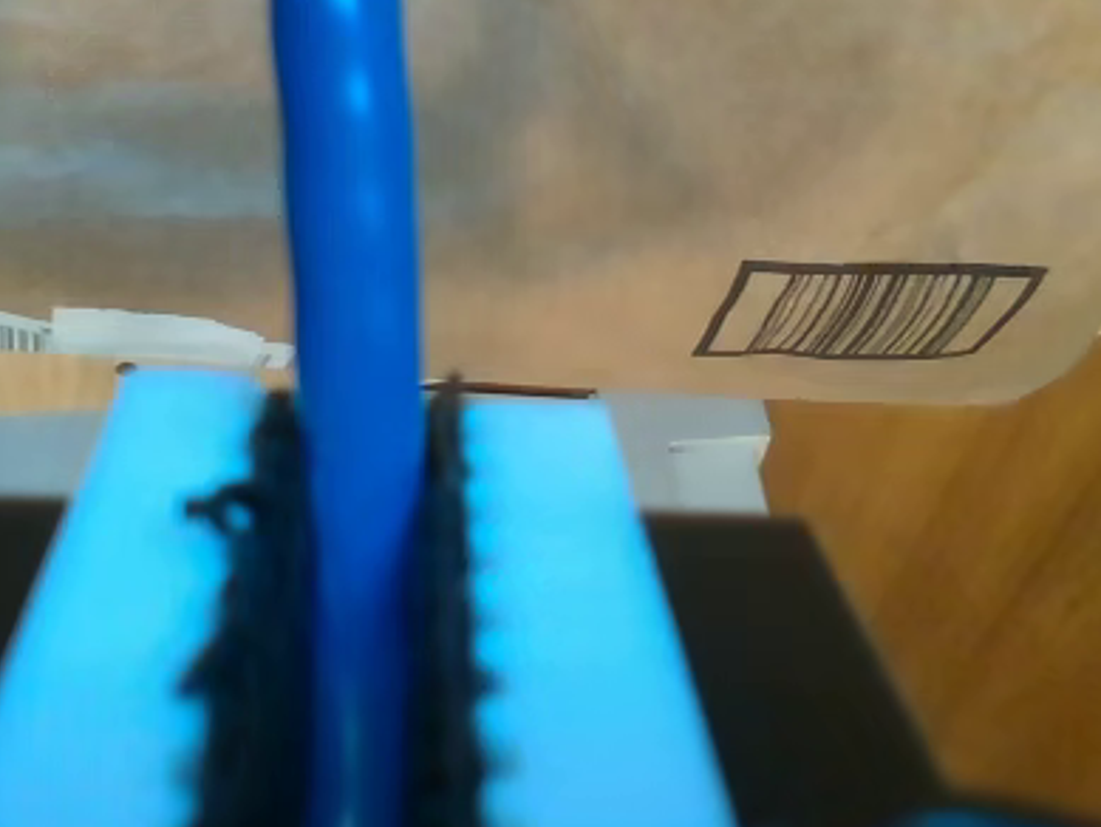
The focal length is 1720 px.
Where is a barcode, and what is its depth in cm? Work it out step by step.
Position in the image: (867, 307)
Opposite edges: (717, 310), (1017, 314)
Span in pixels = √((1017 − 717)² + (314 − 310)²) = 300 px
Real span ≈ 7.1 cm
Depth = focal length × real span / span in pixels = 1720 × 7.1 / 300 = 40.7 cm
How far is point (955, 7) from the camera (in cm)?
34.9
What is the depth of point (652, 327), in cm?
39.3
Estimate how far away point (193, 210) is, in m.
0.353
